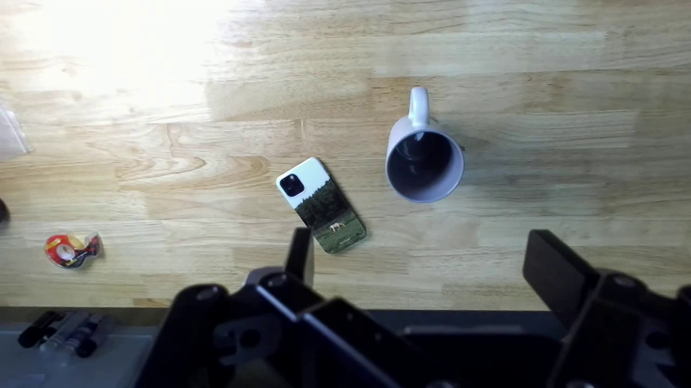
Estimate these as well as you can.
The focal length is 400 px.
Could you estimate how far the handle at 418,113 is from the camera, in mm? It's 427 mm away.
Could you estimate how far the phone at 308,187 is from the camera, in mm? It's 576 mm away.
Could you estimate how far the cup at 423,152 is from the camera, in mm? It's 542 mm away.
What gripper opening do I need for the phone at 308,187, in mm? Looks like 72 mm.
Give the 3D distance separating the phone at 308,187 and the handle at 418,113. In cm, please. My estimate is 21.4 cm.
